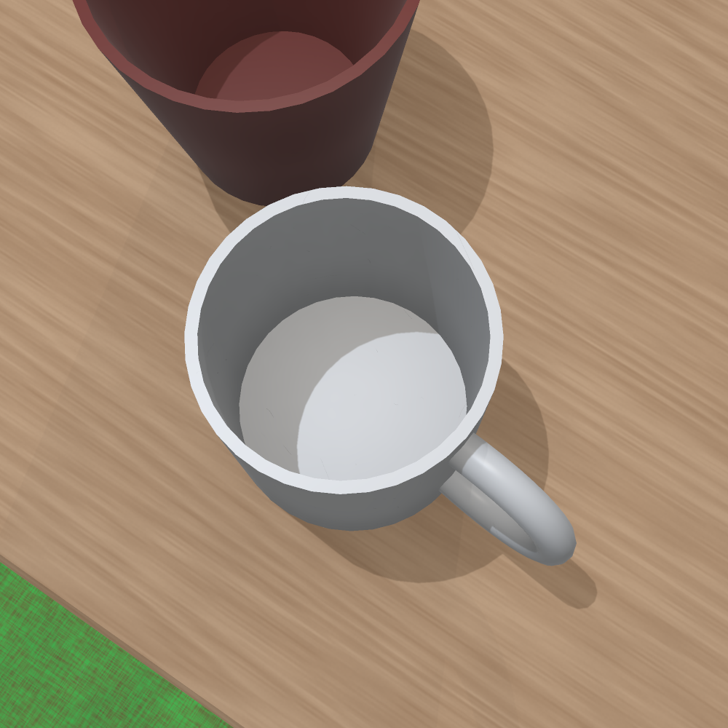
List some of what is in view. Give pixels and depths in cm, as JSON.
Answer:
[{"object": "mug", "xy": [361, 368], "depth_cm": 33.9}]

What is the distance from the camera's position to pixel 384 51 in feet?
0.877

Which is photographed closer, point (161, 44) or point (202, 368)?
point (202, 368)

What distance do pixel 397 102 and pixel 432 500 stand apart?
0.422ft

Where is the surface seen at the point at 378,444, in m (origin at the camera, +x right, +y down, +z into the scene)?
(0.004, 0.024, 0.333)

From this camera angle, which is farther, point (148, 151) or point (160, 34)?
point (148, 151)

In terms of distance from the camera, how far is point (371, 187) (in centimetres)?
35.7

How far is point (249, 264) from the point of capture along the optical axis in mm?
284

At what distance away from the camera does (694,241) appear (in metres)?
0.351

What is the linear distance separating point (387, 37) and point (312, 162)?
0.180 feet

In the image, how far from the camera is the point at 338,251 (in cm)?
30.5

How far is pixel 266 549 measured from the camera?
33.0cm

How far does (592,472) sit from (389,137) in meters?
0.122

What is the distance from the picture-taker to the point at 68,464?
337 mm

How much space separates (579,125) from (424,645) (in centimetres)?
16.8

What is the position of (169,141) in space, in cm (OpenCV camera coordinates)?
(-6.2, -7.1, 36.2)

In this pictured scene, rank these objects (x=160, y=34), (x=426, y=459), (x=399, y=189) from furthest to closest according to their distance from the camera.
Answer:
(x=399, y=189), (x=160, y=34), (x=426, y=459)

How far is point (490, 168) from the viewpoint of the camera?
358 millimetres
